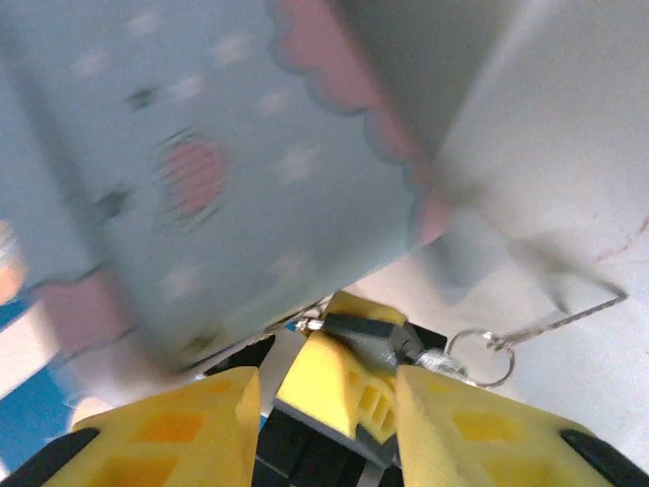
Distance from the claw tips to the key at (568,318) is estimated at 10.4 centimetres.
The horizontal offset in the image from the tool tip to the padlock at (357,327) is 1.1 centimetres right.
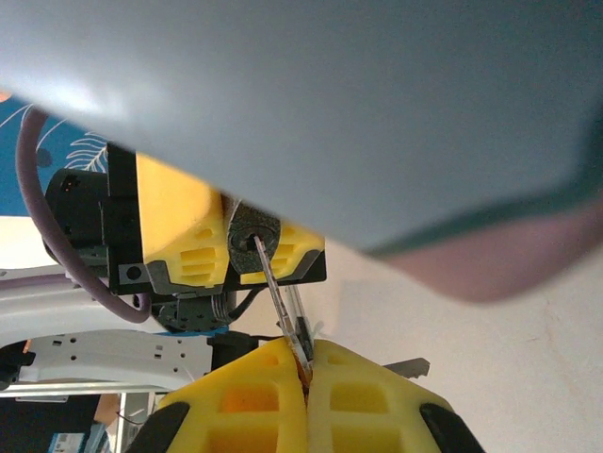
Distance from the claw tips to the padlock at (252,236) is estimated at 3.4 centimetres.
